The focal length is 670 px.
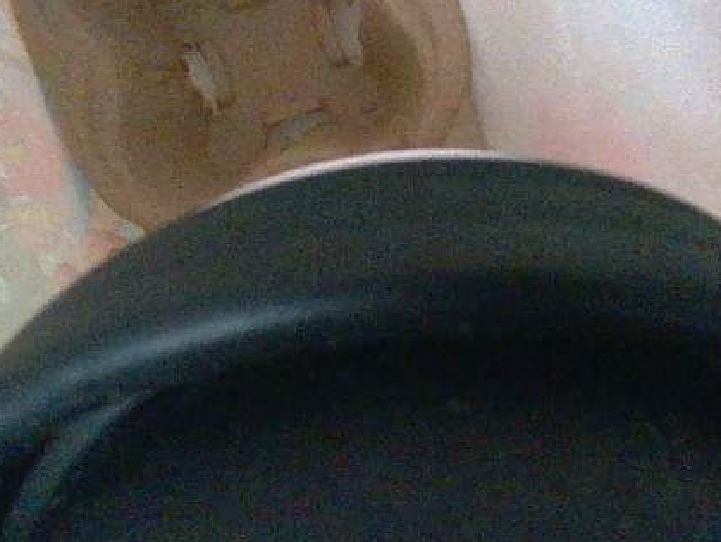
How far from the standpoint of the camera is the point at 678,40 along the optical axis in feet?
0.782

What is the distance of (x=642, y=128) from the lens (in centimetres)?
24.4

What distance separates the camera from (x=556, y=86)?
0.237 metres

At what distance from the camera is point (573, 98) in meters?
0.238

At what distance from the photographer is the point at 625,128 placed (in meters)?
0.243

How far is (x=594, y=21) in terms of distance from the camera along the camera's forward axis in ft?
0.766

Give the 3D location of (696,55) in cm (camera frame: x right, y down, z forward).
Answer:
(12.4, -7.9, 24.0)

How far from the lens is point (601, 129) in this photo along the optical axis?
0.242 m

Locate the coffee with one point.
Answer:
(422, 455)

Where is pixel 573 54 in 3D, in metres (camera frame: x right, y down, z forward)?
(0.076, -0.077, 0.235)

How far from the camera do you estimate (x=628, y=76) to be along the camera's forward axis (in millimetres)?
239
